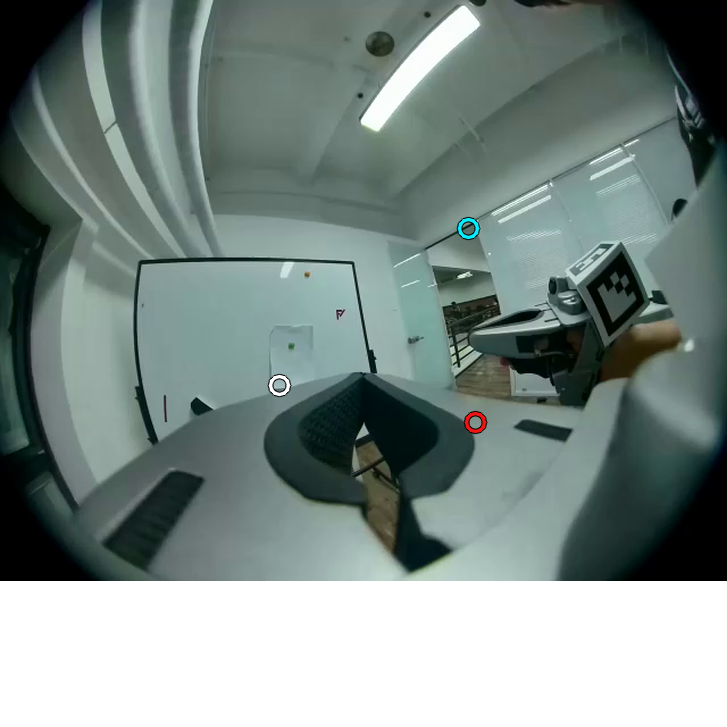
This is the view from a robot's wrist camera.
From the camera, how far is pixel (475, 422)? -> 5 cm
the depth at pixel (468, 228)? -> 231 cm
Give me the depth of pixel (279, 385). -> 70 cm
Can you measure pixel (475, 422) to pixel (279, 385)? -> 89 cm
